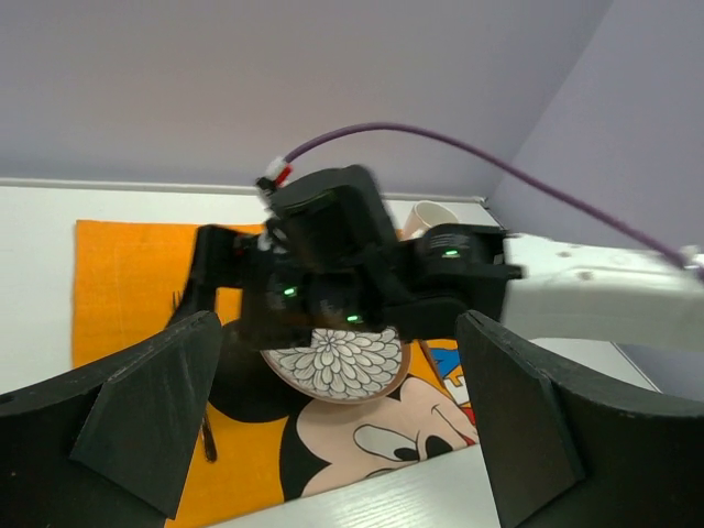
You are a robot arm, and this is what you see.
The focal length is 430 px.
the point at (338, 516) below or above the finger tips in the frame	below
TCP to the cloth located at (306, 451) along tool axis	5.3 cm
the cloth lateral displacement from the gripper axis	4.5 cm to the left
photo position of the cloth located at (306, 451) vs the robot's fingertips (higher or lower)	lower
